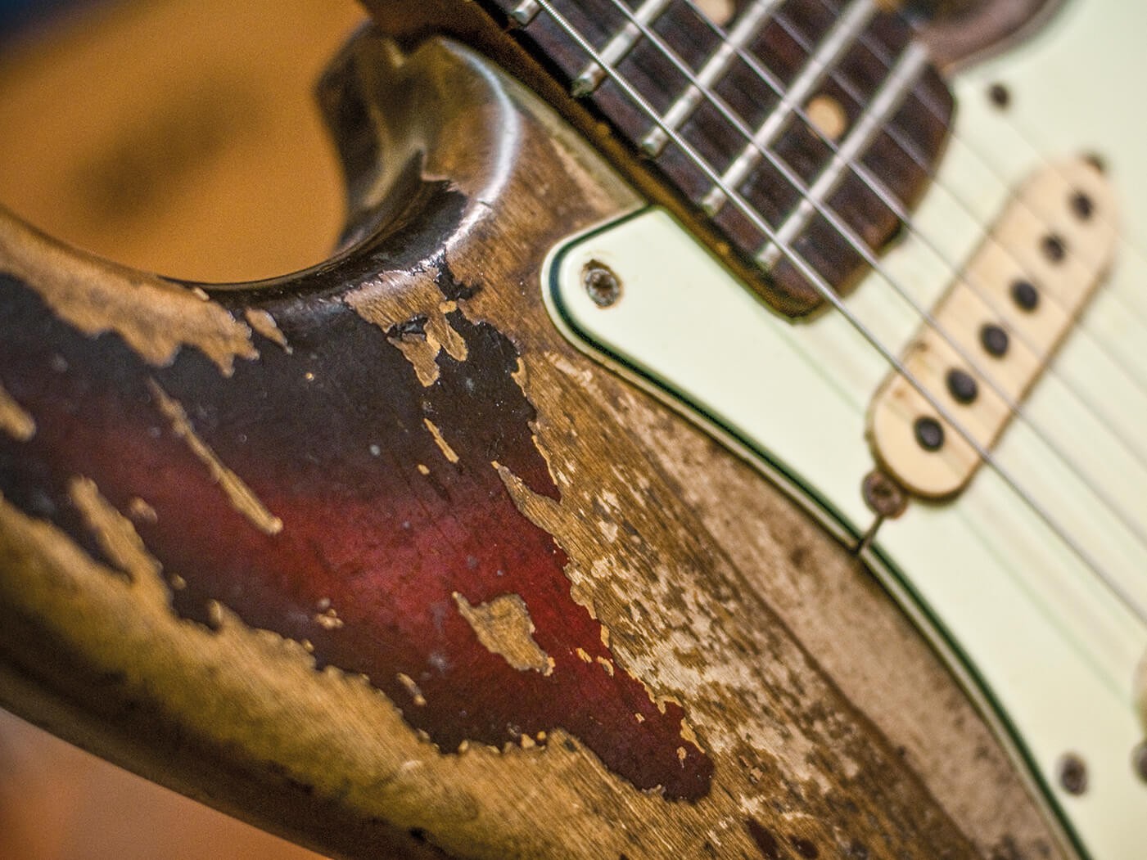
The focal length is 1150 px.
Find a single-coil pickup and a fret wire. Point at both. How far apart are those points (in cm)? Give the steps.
Single-coil pickup: pixel (995, 330), depth ≈ 22.8 cm
Fret wire: pixel (854, 146), depth ≈ 22.5 cm
Gap in the image plane ≈ 4.6 cm
Depth gap = 22.8 - 22.5 = 0.3 cm
Distance = sqrt(gap in the image plane^2 + depth gap^2) = sqrt(4.6^2 + 0.3^2) = 4.6 cm
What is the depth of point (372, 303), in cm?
18.0
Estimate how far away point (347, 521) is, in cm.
17.0
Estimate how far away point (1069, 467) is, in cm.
23.0
